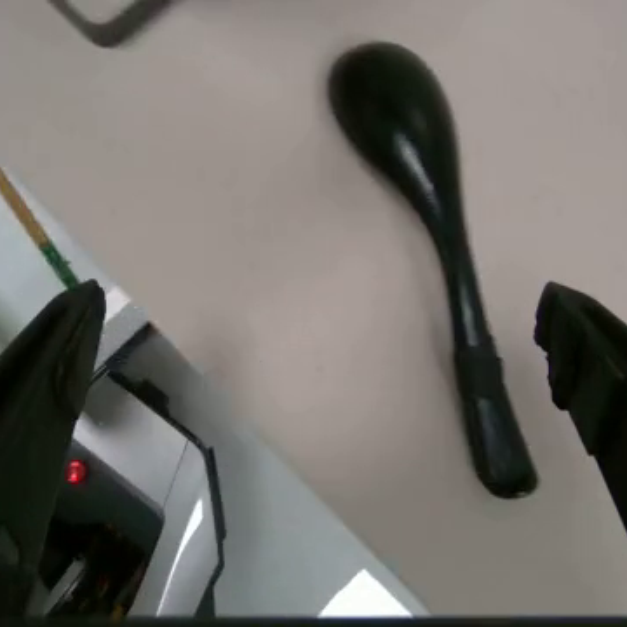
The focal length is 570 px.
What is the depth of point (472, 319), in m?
0.190
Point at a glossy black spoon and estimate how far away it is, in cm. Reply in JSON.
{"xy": [444, 262], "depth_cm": 18.8}
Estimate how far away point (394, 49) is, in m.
0.193
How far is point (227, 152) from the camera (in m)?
0.205
